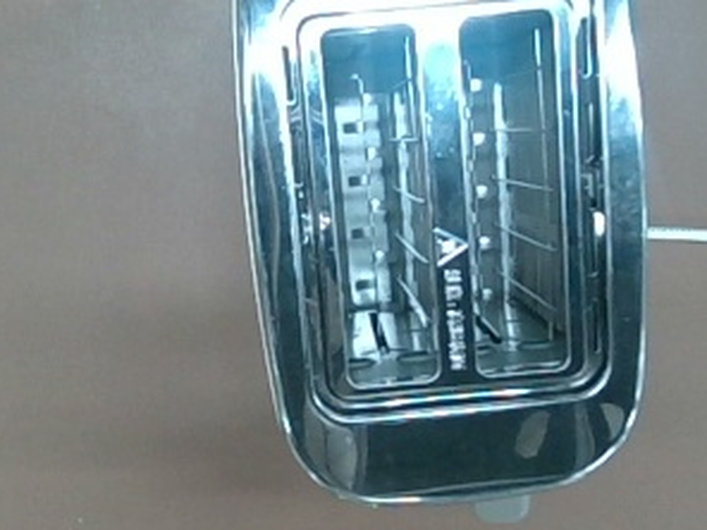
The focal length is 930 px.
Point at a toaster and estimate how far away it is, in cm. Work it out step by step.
Pixel: (447, 170)
Opposite edges: (243, 200), (644, 172)
Span in the image = sqrt((644 - 243)^2 + (200 - 172)^2) = 402 px
True span ≈ 15.5 cm
Depth = focal length * true span / span in the image = 930 * 15.5 / 402 = 35.9 cm
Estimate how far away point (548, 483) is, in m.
0.377
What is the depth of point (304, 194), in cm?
35.9
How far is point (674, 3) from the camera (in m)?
0.518
